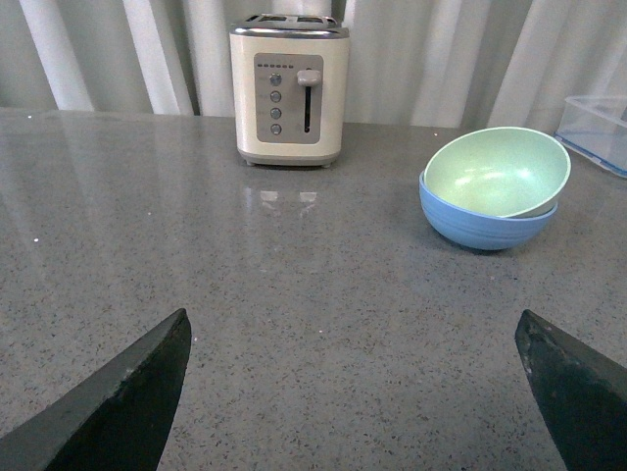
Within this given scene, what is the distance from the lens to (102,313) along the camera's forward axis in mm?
319

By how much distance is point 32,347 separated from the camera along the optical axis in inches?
11.26

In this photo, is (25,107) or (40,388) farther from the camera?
(25,107)

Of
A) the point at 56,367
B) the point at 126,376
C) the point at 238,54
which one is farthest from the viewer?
the point at 238,54

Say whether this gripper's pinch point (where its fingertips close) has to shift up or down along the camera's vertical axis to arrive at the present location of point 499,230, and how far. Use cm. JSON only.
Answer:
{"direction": "up", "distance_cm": 3.2}

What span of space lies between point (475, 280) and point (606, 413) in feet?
1.03

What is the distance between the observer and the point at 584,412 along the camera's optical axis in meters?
0.08

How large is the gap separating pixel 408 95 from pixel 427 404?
26.50 inches

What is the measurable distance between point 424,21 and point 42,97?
30.06 inches

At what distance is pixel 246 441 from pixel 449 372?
14.6cm

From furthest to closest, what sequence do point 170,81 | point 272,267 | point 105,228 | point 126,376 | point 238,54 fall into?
point 170,81, point 238,54, point 105,228, point 272,267, point 126,376

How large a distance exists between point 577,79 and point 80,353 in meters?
0.93

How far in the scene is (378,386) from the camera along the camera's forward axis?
0.27 meters

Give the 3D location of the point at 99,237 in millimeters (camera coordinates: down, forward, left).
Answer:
(-3, 412, 226)

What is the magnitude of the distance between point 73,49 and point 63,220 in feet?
1.57

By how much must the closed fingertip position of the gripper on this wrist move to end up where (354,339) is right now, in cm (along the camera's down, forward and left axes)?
(5.4, 20.1, -2.3)

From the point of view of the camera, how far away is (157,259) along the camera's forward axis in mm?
384

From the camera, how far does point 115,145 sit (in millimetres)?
635

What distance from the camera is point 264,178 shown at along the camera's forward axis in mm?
553

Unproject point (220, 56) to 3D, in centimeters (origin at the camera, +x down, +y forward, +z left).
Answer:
(-34.5, 72.7, 17.3)

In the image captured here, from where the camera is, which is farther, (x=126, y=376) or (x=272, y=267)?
(x=272, y=267)

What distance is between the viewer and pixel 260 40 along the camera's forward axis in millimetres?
471

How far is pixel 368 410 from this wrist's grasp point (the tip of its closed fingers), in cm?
17.2

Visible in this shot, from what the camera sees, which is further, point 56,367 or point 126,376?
point 56,367

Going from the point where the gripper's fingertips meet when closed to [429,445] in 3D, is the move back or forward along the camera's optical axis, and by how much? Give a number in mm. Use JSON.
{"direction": "forward", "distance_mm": 126}

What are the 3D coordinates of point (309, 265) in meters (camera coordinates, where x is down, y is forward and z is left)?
(0.024, 0.385, 0.004)

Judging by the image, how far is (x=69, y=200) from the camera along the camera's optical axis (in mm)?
476
